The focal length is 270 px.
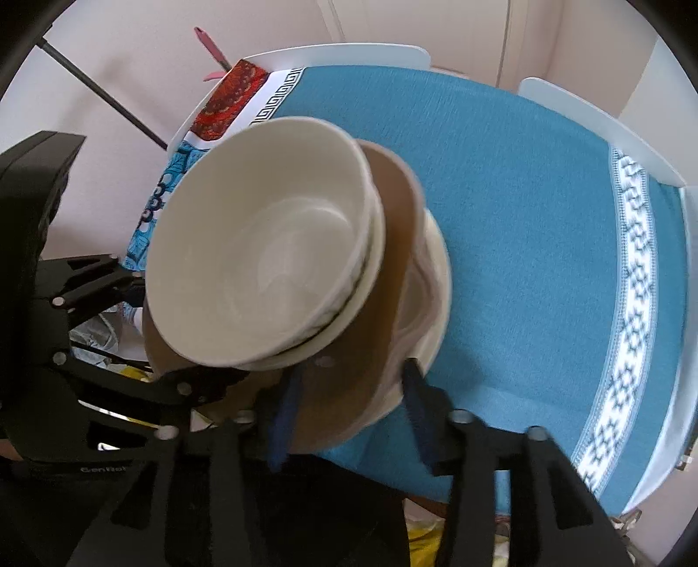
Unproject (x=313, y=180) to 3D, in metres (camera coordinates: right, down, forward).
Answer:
(-0.019, -0.062, 0.131)

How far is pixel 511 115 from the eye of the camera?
19.7 cm

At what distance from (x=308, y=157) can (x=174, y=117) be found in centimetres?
78.8

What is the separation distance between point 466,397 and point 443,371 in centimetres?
2.7

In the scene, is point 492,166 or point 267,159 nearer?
point 267,159

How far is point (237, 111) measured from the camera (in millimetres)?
276

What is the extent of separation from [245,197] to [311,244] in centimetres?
4.9

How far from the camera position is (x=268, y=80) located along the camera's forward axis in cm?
28.3

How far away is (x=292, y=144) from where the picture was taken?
0.12m

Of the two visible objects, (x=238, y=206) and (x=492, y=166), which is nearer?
(x=238, y=206)

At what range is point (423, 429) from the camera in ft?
0.25

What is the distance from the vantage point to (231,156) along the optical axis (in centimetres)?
12.0

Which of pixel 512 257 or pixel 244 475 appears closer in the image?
pixel 244 475

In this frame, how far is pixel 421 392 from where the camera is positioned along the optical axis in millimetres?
91

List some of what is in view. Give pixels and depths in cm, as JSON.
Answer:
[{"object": "teal cloth", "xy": [523, 217], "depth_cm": 18.3}]

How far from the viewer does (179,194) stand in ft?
0.38

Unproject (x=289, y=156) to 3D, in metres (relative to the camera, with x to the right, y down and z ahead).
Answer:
(-0.031, -0.073, 0.123)

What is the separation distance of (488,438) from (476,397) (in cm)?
12.2
